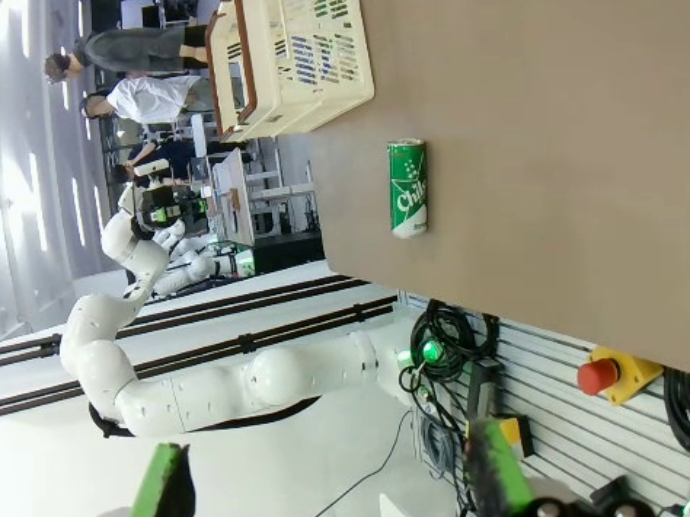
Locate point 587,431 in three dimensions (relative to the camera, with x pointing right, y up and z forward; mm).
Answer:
(351, -244, 671)

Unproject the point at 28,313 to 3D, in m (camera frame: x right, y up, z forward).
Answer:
(-2.741, -0.435, 3.953)

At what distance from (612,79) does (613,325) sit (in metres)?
0.225

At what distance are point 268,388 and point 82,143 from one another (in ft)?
20.784

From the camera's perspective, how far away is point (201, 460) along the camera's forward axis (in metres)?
1.787

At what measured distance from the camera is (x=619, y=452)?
0.611 metres

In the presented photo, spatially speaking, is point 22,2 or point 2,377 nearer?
point 2,377

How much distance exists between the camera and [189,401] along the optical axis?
88.6cm

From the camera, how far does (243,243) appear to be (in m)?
3.371

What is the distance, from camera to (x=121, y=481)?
5.415 feet

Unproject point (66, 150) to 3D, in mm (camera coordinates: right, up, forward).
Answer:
(-3300, 1335, 5564)

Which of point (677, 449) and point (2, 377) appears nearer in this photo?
point (677, 449)

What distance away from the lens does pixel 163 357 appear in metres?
1.606

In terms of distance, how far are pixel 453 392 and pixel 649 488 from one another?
0.451 metres

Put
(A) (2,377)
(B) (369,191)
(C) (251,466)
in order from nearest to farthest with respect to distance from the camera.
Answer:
(B) (369,191)
(A) (2,377)
(C) (251,466)

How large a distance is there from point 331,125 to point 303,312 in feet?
2.839

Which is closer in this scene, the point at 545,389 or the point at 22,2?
the point at 545,389

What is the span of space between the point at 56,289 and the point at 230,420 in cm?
482.7

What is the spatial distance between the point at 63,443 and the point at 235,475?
25.94 inches

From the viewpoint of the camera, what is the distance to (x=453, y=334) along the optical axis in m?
0.972

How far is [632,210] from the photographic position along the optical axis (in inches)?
16.04

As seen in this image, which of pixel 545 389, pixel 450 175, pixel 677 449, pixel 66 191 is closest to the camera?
pixel 677 449

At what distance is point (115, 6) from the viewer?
248.39 inches
